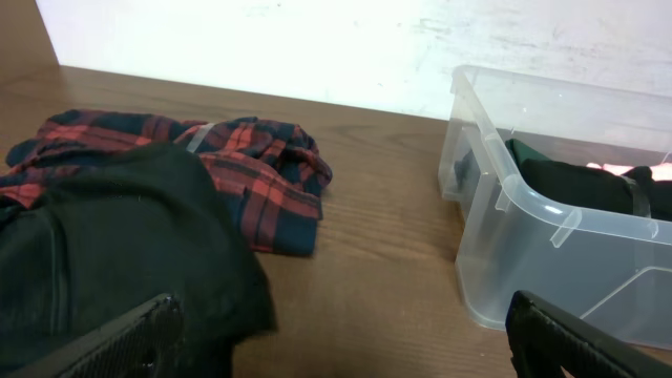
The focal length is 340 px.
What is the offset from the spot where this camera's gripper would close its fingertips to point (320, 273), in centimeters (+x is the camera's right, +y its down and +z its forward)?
(-1.5, 4.1, 20.8)

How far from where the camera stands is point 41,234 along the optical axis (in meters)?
0.219

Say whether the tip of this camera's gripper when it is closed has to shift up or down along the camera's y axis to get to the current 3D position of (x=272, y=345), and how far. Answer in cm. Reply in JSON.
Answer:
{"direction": "down", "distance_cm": 7.9}

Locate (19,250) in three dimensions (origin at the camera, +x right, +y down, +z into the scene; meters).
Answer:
(-0.198, 0.038, 0.210)

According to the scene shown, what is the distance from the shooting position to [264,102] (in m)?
0.582

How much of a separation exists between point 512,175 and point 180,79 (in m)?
0.598

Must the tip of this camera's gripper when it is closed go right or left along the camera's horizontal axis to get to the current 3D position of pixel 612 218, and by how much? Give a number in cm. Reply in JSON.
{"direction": "right", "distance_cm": 15.6}

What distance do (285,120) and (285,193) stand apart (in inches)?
9.94

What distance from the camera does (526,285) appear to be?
23.6cm

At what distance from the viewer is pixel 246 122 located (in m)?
0.381

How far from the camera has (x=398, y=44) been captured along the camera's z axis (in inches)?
21.50

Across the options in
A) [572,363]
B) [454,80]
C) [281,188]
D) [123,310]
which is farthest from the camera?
[454,80]

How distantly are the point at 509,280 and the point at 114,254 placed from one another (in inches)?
10.62

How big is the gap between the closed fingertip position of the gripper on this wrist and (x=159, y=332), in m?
0.046

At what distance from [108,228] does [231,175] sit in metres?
0.101

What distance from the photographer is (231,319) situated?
223mm

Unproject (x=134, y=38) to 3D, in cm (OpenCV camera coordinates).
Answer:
(-35.1, -26.0, 58.1)

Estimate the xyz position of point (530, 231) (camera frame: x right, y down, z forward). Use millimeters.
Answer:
(117, 26, 207)

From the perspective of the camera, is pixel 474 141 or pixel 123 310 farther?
pixel 474 141

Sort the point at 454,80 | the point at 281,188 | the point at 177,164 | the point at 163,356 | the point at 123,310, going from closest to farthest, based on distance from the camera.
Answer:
the point at 163,356
the point at 123,310
the point at 177,164
the point at 281,188
the point at 454,80

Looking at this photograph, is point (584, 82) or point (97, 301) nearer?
point (97, 301)

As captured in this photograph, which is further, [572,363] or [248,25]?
[248,25]

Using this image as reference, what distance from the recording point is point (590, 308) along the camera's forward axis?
0.789ft

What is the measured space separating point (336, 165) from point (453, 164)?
0.476ft

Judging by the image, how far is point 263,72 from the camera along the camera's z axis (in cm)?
59.5

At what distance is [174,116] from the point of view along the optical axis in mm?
507

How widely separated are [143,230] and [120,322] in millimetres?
184
